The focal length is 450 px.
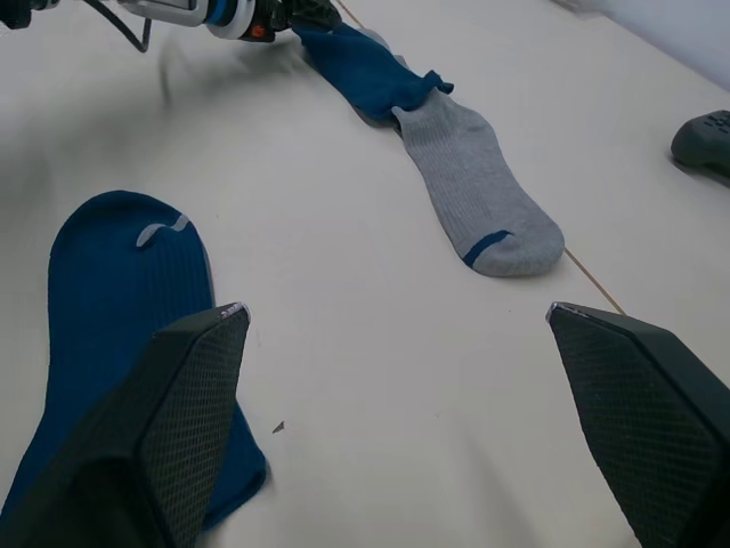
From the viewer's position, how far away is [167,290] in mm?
246

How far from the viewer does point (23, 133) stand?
32.2 cm

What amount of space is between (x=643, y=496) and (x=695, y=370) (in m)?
0.022

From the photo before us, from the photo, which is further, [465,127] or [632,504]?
[465,127]

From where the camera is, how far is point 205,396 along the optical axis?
0.254ft

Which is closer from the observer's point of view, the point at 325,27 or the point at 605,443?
the point at 605,443

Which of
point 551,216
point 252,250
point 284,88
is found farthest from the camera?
point 284,88

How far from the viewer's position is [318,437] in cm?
21.0

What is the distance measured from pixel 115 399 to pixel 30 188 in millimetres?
300

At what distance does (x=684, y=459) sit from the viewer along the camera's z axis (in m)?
0.061

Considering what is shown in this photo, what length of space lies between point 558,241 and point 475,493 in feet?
0.587

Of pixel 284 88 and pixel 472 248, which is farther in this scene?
pixel 284 88

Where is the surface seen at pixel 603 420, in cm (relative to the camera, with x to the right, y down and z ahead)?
(4.4, 2.7, 8.1)

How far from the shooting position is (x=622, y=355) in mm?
75

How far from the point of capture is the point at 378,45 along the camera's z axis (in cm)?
44.9

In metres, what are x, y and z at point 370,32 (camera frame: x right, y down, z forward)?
(0.006, -0.265, 0.494)

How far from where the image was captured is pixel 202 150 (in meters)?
0.336

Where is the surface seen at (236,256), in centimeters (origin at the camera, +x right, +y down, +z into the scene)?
(-7.8, -0.9, 27.4)

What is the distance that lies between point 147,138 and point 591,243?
34.1 cm

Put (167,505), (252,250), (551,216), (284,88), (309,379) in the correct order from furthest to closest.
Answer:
(284,88) > (551,216) > (252,250) > (309,379) > (167,505)

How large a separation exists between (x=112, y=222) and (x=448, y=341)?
0.215 meters

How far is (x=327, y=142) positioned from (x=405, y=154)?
64mm

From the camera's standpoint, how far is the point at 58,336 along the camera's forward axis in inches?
8.79
